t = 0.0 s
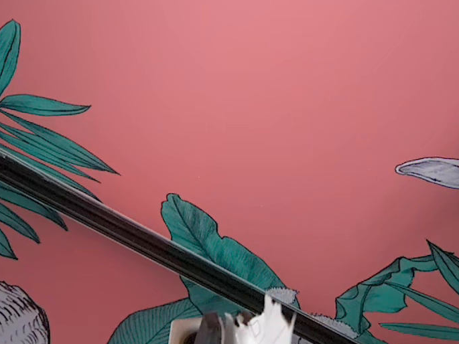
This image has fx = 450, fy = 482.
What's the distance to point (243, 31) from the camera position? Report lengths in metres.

0.496 m.

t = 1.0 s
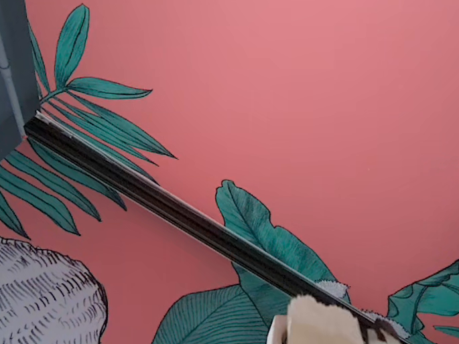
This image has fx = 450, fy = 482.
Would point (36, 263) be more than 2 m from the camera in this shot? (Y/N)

N.

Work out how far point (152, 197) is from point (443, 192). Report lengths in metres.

Approximately 0.549 m.

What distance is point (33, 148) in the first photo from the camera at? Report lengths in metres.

0.857 m.

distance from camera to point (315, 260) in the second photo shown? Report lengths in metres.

The depth is 0.802 m.

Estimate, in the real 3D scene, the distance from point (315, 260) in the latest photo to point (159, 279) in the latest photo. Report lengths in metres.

Just about 0.282 m.

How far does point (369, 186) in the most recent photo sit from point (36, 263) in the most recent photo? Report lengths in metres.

Roughly 0.573 m.

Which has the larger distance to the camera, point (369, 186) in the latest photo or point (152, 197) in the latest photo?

Point (152, 197) in the latest photo is deeper.

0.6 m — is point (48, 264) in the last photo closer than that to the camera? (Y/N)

N.

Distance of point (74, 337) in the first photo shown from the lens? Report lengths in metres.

Maybe 0.803 m.

